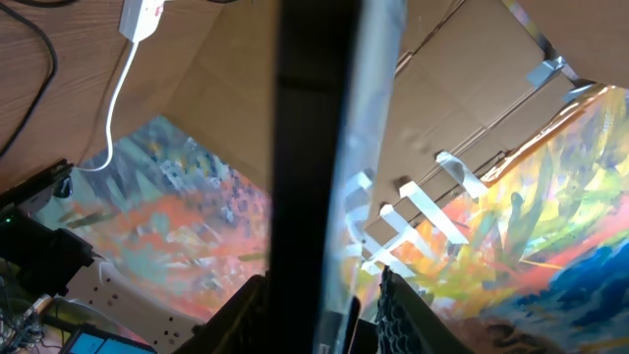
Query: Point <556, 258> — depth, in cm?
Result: 105.4 centimetres or so.
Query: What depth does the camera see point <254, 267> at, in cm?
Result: Its depth is about 129.6 centimetres.
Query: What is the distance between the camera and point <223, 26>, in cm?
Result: Close to 81.7 centimetres.
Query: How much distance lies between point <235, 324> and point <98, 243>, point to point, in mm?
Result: approx 1511 millimetres
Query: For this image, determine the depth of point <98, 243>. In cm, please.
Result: It's roughly 128.6 centimetres from the lens.
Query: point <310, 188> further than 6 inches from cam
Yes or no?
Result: no
